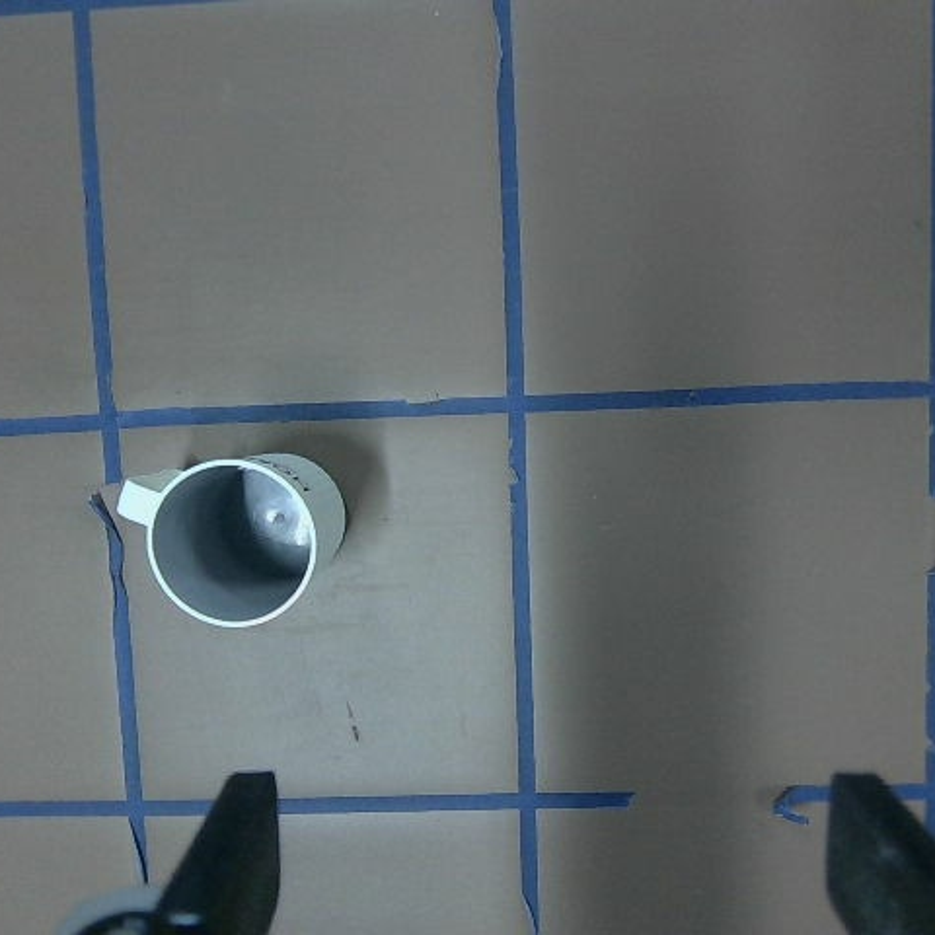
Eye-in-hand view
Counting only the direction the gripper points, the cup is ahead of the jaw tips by 0.38 m.
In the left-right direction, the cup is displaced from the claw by 0.15 m left.
